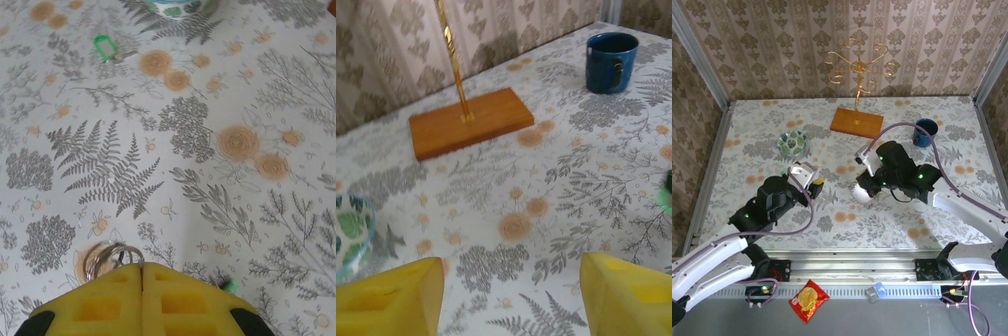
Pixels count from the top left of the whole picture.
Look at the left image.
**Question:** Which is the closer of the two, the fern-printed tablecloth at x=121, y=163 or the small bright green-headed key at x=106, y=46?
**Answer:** The fern-printed tablecloth.

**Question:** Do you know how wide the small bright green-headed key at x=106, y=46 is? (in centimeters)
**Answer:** 2.5 centimetres.

